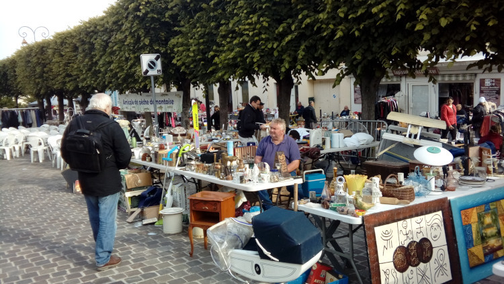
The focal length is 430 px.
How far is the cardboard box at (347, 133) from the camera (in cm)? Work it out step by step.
Edge pixels: (338, 131), (354, 133)
Actual span ≈ 37.8 cm
Span in pixels = √((354 - 338)² + (133 - 131)²) = 16 px
Distance = focal length · actual span / span in pixels = 430 · 37.8 / 16 = 1015.9 cm
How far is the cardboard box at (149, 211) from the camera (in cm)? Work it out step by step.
Edge pixels: (140, 213), (159, 211)
Actual span ≈ 31.2 cm
Span in pixels = √((159 - 140)² + (213 - 211)²) = 19 px
Distance = focal length · actual span / span in pixels = 430 · 31.2 / 19 = 706.1 cm
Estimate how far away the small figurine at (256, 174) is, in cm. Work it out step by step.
Edge pixels: (255, 163), (255, 183)
Actual span ≈ 24.3 cm
Span in pixels = 183 - 163 = 20 px
Distance = focal length · actual span / span in pixels = 430 · 24.3 / 20 = 522.5 cm
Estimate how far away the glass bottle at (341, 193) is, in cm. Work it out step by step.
Edge pixels: (341, 180), (340, 203)
Actual span ≈ 22.7 cm
Span in pixels = √((341 - 340)² + (203 - 180)²) = 23 px
Distance = focal length · actual span / span in pixels = 430 · 22.7 / 23 = 424.4 cm
